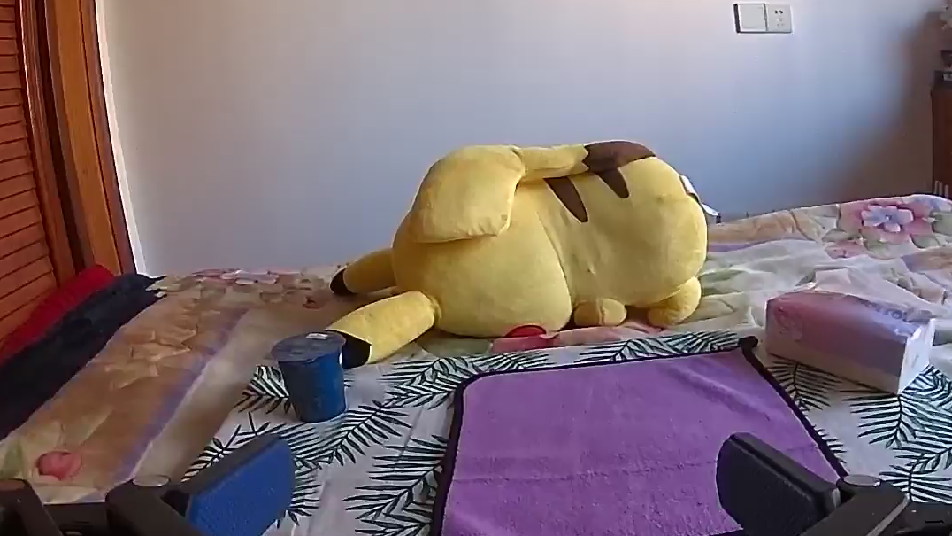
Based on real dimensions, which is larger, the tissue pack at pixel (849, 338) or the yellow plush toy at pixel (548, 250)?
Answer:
The yellow plush toy.
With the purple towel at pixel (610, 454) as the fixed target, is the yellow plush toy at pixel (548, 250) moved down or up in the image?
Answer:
Down.
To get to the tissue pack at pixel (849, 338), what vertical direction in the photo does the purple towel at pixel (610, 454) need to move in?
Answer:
Up.
